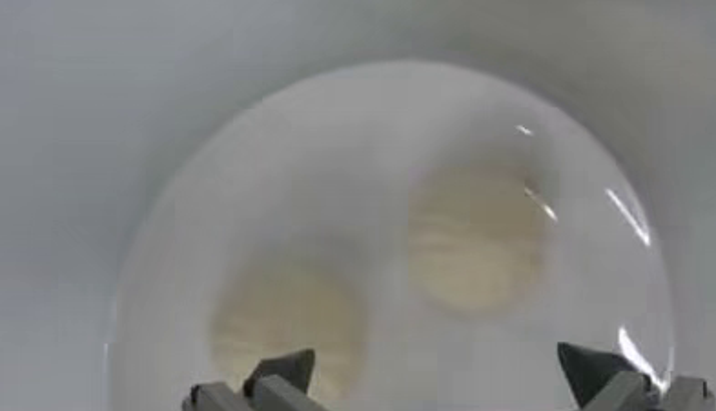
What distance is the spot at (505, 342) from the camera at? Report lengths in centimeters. 34.4
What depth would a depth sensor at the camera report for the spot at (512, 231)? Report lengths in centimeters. 34.1
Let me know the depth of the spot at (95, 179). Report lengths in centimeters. 32.1
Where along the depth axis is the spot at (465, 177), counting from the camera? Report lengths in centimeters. 33.4
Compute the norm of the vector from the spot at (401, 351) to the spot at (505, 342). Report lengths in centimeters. 6.2
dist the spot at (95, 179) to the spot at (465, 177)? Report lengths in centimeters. 19.5
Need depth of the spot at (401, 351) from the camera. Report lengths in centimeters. 33.7
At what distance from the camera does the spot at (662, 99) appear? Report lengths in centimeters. 36.3
